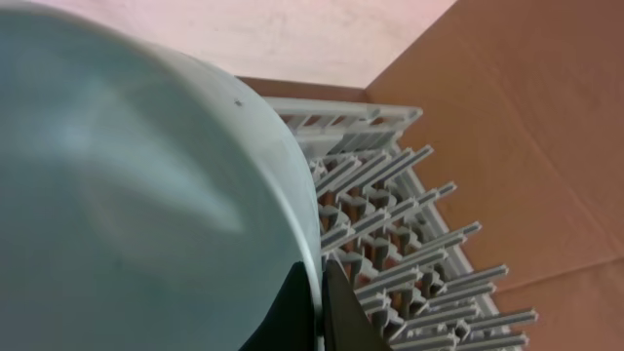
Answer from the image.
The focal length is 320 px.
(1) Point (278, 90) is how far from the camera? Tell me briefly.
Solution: Point (278, 90) lies at roughly 43.8 centimeters from the camera.
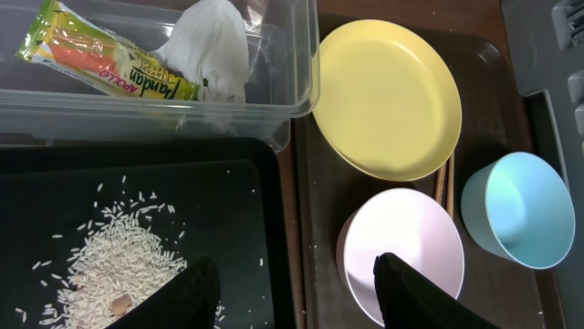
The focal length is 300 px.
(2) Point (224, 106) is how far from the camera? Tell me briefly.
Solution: Point (224, 106) lies at roughly 18.3 centimeters from the camera.
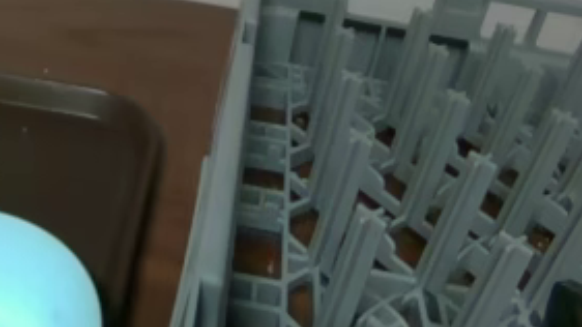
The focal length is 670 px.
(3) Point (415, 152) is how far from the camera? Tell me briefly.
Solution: Point (415, 152) lies at roughly 42.4 centimeters from the camera.
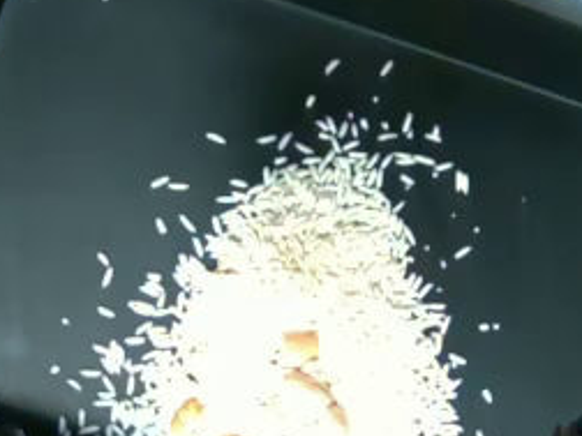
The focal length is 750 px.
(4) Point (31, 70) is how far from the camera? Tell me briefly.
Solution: Point (31, 70) lies at roughly 24.9 centimeters from the camera.
